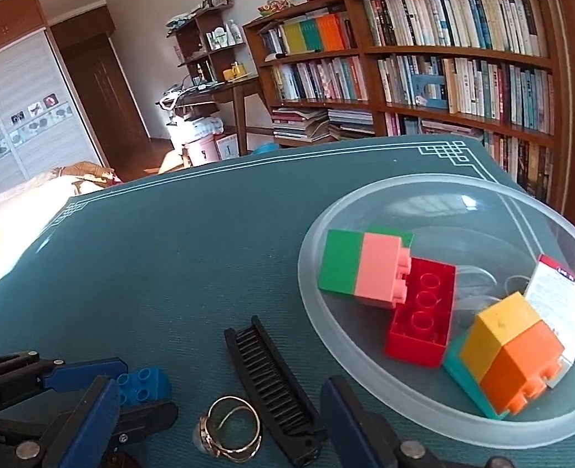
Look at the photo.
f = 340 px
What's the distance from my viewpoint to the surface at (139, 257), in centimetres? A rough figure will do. 35cm.
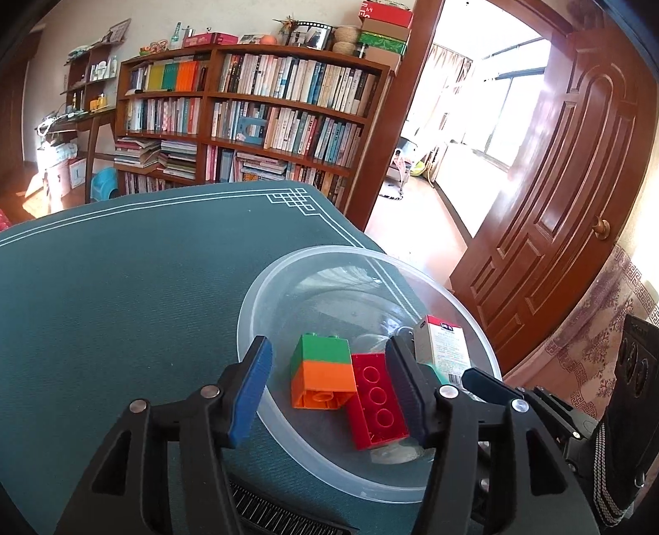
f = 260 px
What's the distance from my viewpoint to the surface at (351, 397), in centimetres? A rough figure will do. 14cm.
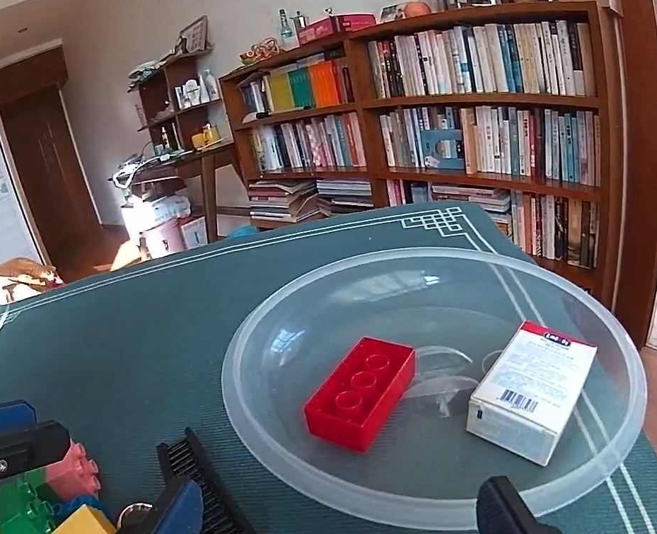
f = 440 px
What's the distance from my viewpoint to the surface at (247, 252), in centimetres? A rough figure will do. 52cm.
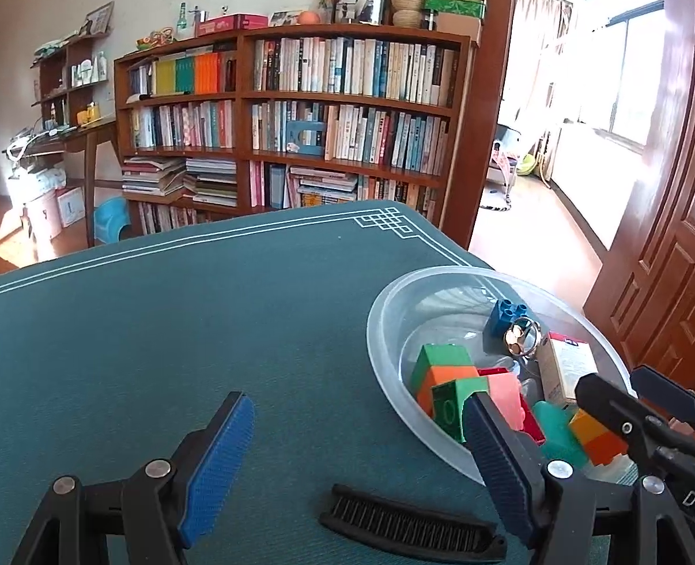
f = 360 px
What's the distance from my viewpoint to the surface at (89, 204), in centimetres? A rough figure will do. 144cm.
